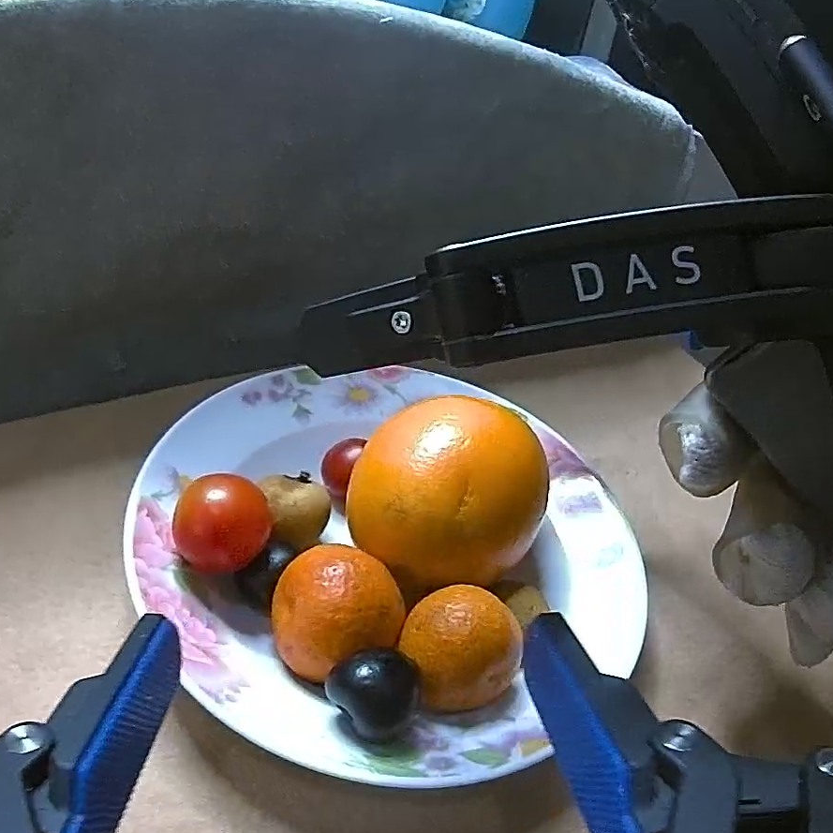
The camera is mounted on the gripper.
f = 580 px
| the red tomato at [220, 521] real width | 2.9 centimeters |
| Distance (the red tomato at [220, 521], the flowered white plate at [277, 420]) | 7.8 centimeters |
| depth of the grey cushion at [173, 166] | 19.6 centimeters |
| deeper object, the red tomato at [220, 521] vs the flowered white plate at [277, 420] | the flowered white plate |
| the black fruit at [376, 687] ↔ the grey cushion at [173, 166] distance | 19.7 centimeters |
